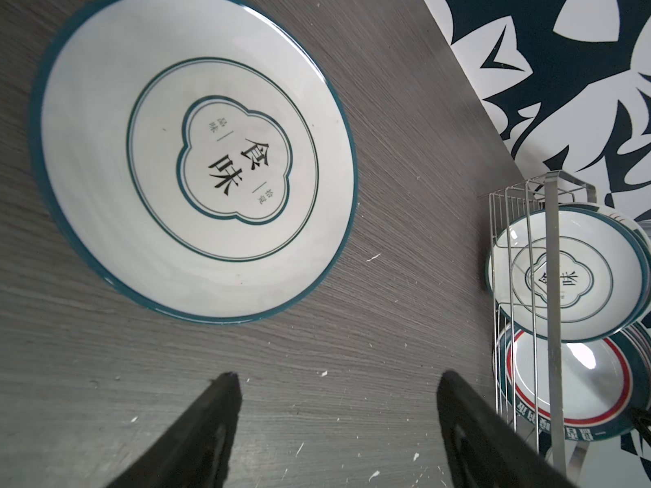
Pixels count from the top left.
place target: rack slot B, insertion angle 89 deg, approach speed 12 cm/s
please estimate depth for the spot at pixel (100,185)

14.4 centimetres

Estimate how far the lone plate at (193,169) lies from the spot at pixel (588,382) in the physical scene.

63.9 centimetres

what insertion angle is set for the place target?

89 deg

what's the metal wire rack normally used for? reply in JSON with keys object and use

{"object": "metal wire rack", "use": "holding dishes upright for drying or storage"}

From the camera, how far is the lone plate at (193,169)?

17.5 centimetres

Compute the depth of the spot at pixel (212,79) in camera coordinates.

17.4 centimetres

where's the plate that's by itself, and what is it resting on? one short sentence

It is lying on the dark wood-grain surface, to the left of the rack.

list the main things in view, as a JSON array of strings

["plate on the table", "wire rack", "dishes in the rack", "wood-grain tabletop", "leaf-patterned fabric or mat", "black gripper fingers"]

